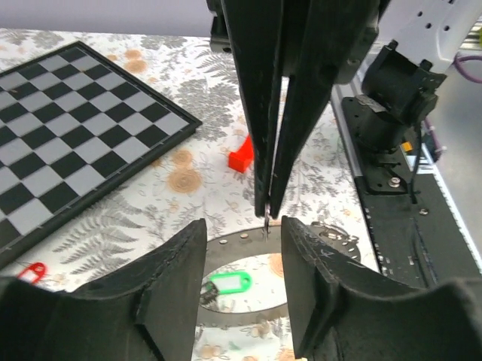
If x-coordinates increased from the right edge toward the left edge, would the red tag seen at (33, 272) have a higher x-coordinate than the green tag seen at (244, 277)?
1. no
2. yes
Answer: 2.
If the green tag seen at (244, 277) and the red tag seen at (33, 272) were accidentally swapped, on which side of the red tag seen at (33, 272) would the green tag seen at (244, 277) then be, right or left?
1. right
2. left
Answer: 2.
